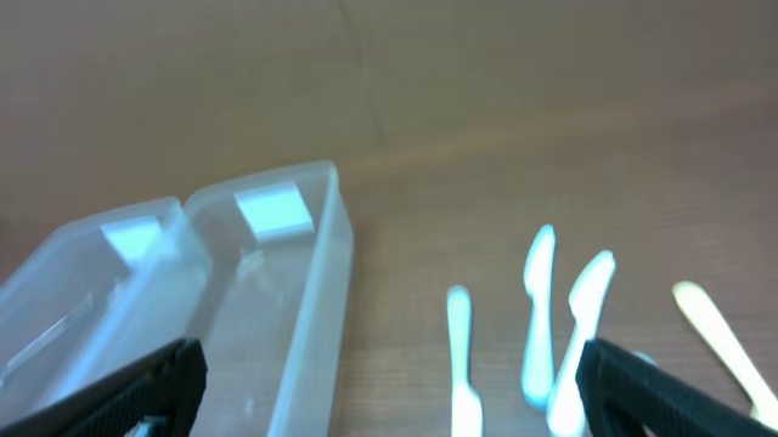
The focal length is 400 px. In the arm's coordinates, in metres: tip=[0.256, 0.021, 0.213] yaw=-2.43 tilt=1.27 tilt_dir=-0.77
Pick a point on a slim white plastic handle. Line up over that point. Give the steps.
Slim white plastic handle: at (457, 305)
Going straight down, the gripper lands: below the picture
Offset right in the picture ≈ 0.005 m
Offset up in the picture ≈ 0.173 m
Picture right, in the arm's axes = (cos(yaw), sin(yaw)) = (cos(-2.43), sin(-2.43)) = (-0.757, -0.653)
Picture up, in the arm's axes = (-sin(yaw), cos(yaw)) = (0.653, -0.757)
Move = offset right × picture right + offset up × picture up = 0.005 × (-0.757, -0.653) + 0.173 × (0.653, -0.757) = (0.109, -0.134) m
New position = tip + move = (0.256, 0.021) + (0.109, -0.134) = (0.365, -0.113) m
Length of the move = √(0.109² + (-0.134)²) = 0.173 m
Lined up before moving (within 0.02 m)? 0.173 ≥ 0.02, so no
